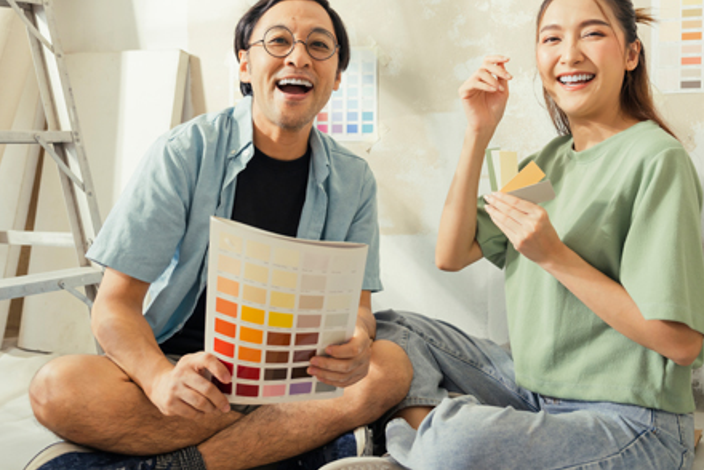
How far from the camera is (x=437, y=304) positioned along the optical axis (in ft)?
7.01

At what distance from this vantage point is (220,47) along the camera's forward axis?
2.34 meters

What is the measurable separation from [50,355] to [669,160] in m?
2.15

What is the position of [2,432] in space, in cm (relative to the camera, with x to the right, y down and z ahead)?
(-88, 50, 181)

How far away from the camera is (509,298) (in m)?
1.48

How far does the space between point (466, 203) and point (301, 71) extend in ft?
1.51

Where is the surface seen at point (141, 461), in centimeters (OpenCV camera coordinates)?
(-40, 44, 136)

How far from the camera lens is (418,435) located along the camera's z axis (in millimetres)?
1230

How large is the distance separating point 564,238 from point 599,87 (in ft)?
1.05

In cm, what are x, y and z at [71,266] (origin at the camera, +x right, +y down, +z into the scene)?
(-98, 11, 247)

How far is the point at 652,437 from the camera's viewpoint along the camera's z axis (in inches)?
48.2

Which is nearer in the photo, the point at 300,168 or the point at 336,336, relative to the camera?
the point at 336,336

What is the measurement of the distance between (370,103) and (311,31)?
2.35ft

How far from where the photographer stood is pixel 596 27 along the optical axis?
1.31 meters

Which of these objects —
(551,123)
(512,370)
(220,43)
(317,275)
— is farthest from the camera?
(220,43)

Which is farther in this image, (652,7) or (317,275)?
(652,7)

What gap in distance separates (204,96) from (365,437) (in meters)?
1.44

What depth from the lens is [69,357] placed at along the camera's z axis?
4.54 ft

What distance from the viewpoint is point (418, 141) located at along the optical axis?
2.11m

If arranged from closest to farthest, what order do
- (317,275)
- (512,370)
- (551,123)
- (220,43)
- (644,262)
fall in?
(317,275)
(644,262)
(512,370)
(551,123)
(220,43)

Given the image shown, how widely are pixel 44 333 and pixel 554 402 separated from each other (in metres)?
1.91

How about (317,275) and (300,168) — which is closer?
(317,275)

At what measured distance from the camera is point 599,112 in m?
1.37
